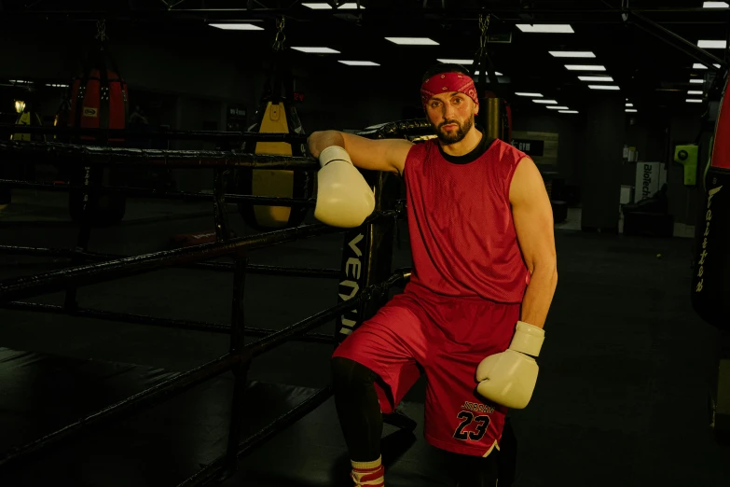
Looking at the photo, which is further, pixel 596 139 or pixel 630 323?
pixel 596 139

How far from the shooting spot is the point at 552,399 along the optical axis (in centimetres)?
362

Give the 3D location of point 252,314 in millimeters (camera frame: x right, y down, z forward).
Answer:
(-841, 532, 5570)

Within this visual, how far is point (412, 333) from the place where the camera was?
1.94 m

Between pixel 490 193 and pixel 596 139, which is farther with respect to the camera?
pixel 596 139

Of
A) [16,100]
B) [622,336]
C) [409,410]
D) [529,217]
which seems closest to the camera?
[529,217]

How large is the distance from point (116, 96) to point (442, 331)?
18.1ft

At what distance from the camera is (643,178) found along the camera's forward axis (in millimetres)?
16469

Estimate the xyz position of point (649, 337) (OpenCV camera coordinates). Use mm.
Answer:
(2017, 665, 5301)

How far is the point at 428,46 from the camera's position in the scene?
435 inches

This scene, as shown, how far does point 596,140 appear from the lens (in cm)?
1389

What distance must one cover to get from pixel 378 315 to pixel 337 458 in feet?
1.95

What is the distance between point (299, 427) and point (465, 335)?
0.89m

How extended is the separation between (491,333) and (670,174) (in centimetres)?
1618

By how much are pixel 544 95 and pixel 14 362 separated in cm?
1534

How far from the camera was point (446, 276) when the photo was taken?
1997 mm

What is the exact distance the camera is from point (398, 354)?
6.27 ft

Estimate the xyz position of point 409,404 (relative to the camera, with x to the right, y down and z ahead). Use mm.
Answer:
(175, 630, 2930)

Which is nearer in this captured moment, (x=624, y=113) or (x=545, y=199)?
(x=545, y=199)

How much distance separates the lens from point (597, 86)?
13852mm

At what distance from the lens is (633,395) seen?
381cm

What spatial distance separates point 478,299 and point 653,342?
3.61m

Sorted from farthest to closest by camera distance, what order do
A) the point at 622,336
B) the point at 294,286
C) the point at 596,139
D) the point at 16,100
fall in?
the point at 16,100
the point at 596,139
the point at 294,286
the point at 622,336
